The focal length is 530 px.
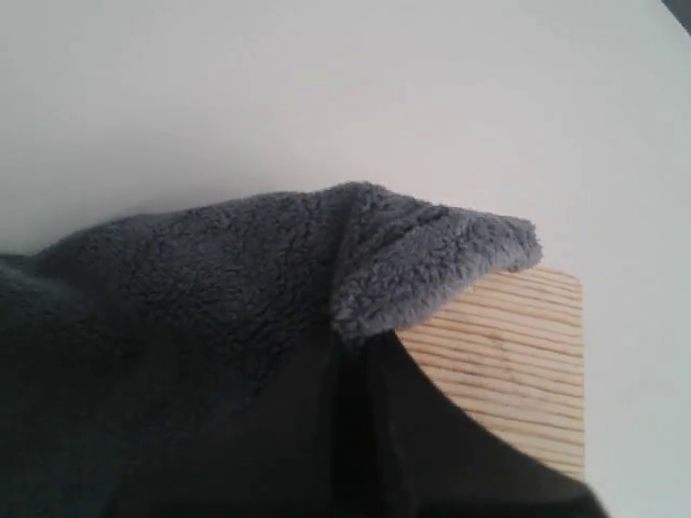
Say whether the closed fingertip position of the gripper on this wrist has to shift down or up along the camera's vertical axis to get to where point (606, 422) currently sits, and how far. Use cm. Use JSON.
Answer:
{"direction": "down", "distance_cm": 4.1}

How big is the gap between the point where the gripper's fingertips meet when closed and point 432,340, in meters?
0.022

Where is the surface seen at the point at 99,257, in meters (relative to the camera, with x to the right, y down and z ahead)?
(-0.073, 0.006, 0.161)

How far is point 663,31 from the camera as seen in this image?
30.1 centimetres

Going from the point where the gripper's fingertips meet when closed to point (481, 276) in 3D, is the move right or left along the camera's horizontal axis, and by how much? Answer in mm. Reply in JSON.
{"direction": "right", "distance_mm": 33}

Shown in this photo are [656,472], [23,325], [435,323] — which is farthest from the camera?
[656,472]

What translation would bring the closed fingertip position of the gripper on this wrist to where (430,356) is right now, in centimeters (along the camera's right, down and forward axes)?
(1.8, -0.6, 0.4)

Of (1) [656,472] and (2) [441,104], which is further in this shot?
(2) [441,104]

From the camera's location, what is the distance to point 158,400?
0.140 m

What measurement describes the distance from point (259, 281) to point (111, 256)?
0.051 metres

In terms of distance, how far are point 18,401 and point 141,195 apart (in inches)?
3.48

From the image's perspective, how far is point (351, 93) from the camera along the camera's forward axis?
0.246 metres

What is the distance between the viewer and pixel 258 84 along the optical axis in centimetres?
23.8

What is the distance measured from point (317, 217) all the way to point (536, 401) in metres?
0.069

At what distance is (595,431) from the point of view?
0.215 m

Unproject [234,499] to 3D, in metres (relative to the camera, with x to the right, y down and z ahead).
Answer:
(-0.010, 0.025, 0.051)

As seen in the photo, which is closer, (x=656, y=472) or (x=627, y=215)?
(x=656, y=472)

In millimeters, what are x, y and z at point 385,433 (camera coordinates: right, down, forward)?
(5, 26, 71)

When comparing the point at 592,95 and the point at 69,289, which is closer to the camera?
the point at 69,289

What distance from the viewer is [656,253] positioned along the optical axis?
0.249 meters

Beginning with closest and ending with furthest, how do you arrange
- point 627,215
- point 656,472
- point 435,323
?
point 435,323, point 656,472, point 627,215

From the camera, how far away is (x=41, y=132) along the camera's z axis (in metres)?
0.210

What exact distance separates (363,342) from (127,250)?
0.088 m

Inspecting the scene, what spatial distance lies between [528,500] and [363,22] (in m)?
0.247

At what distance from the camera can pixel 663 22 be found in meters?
0.304

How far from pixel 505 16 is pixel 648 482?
0.745 feet

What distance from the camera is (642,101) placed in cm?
28.0
